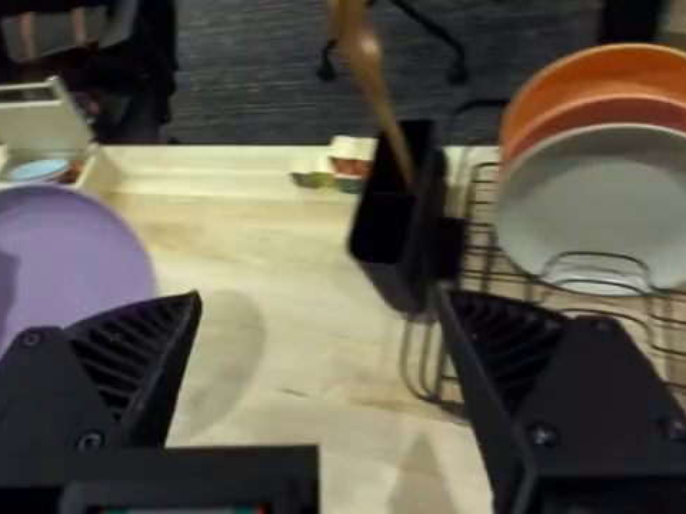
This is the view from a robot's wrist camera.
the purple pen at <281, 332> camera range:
Not in the image
